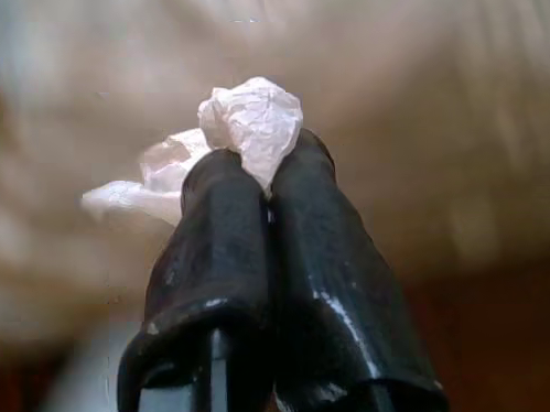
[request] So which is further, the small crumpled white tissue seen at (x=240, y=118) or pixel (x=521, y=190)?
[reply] pixel (x=521, y=190)
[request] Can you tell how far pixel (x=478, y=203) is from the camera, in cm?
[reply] 15.8 centimeters
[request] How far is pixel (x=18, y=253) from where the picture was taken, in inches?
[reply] 5.9 inches
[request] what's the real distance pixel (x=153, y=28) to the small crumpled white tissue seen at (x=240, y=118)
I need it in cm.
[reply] 6.5 centimeters
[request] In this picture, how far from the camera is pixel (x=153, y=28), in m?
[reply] 0.149 meters
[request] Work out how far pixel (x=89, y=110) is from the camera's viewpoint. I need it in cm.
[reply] 14.6 centimeters
